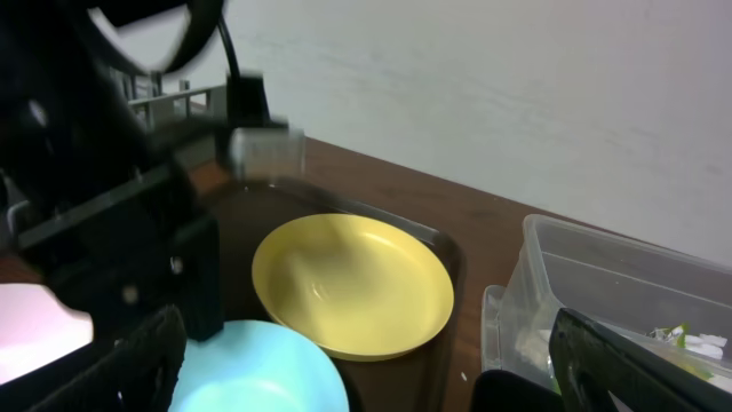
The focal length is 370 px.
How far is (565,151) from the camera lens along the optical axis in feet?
1.767

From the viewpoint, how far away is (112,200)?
14.2cm

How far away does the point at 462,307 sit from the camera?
14.17 inches

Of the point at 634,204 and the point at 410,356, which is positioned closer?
the point at 410,356

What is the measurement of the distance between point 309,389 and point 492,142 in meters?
0.460

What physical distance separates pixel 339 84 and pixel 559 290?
1.447 feet

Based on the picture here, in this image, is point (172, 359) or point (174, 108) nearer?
point (172, 359)

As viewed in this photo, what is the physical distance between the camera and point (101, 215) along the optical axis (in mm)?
139

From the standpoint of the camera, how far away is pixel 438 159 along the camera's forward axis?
0.605 m

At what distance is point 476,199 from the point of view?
571 mm

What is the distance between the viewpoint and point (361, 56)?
57.8 centimetres

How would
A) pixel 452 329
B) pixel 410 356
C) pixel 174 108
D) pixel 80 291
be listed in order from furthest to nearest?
pixel 174 108
pixel 452 329
pixel 410 356
pixel 80 291

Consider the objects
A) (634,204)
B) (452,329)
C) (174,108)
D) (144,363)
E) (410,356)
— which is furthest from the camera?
(634,204)

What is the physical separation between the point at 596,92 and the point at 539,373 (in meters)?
0.405

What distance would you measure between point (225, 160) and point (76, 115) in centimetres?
7.1

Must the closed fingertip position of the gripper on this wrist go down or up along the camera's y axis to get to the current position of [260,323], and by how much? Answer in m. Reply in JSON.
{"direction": "down", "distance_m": 0.042}

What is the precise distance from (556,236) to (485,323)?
101 mm

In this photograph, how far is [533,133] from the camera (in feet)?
1.779

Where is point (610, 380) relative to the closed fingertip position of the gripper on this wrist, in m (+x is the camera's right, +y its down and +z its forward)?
(0.046, -0.002, -0.026)

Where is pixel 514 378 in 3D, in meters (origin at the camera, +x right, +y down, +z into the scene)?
(0.101, 0.116, 0.247)

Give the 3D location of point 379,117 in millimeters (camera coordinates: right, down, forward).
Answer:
(27, -142, 609)

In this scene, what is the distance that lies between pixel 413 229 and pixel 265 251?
181mm

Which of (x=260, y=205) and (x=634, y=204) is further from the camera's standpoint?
(x=634, y=204)

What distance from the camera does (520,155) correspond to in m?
0.561

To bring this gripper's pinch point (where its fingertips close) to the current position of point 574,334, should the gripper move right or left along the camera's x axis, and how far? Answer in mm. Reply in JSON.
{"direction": "right", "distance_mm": 46}

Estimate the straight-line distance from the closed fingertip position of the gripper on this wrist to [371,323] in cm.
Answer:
23.1

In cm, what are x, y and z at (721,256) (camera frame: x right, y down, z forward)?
(51.6, 7.6, 52.9)
